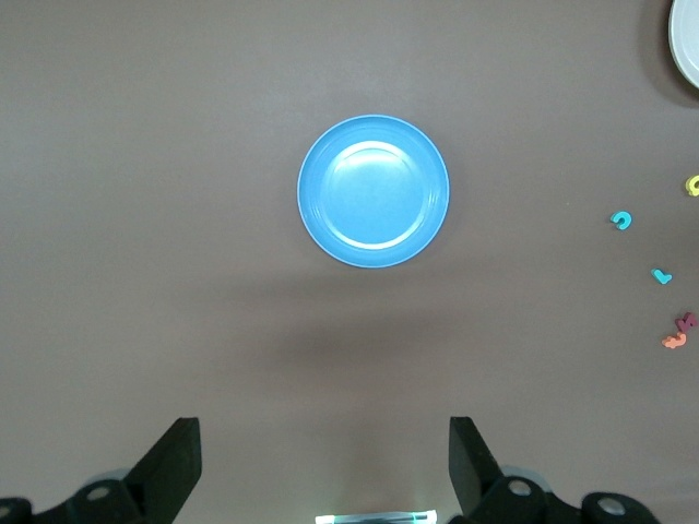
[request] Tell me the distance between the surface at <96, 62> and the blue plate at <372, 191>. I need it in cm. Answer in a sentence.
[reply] In the real scene, the surface at <96, 62> and the blue plate at <372, 191> are separated by 39.2 cm, point to point.
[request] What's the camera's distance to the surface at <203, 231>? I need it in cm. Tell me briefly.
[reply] The surface at <203, 231> sits 58.5 cm from the camera.
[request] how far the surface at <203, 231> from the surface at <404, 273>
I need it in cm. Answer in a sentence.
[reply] Taking depth into account, the surface at <203, 231> and the surface at <404, 273> are 28.6 cm apart.
